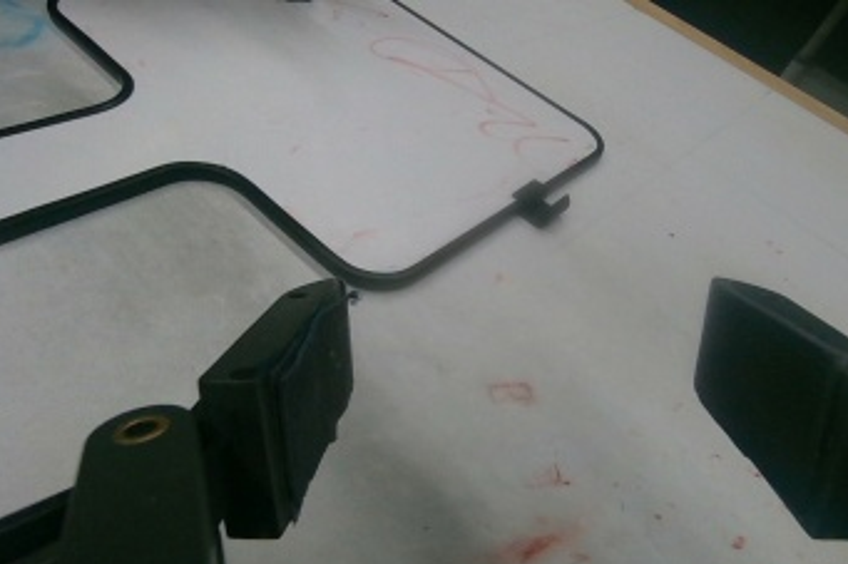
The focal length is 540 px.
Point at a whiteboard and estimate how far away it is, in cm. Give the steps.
Location: (317, 105)
Opposite edges: (60, 120), (599, 155)
Size in pixels = sqrt((599 - 60)^2 + (155 - 120)^2) = 540 px
Physical size: about 21.1 cm
Distance from the camera = focal length * physical size / size in pixels = 540 * 21.1 / 540 = 21.1 cm
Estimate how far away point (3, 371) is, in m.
0.127
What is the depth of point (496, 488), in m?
0.142
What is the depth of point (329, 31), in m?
0.264
